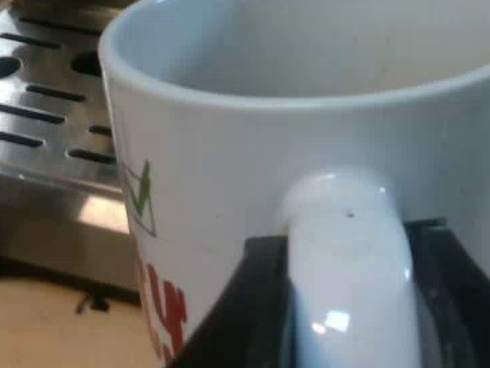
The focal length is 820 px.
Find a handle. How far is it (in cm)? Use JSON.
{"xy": [350, 258], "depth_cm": 10.1}
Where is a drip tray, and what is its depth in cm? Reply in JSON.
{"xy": [6, 121], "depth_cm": 36.1}
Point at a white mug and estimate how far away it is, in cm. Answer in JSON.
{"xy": [323, 105], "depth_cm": 12.0}
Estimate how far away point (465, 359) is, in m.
0.079
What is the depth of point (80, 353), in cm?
33.3
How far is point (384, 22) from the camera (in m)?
0.187
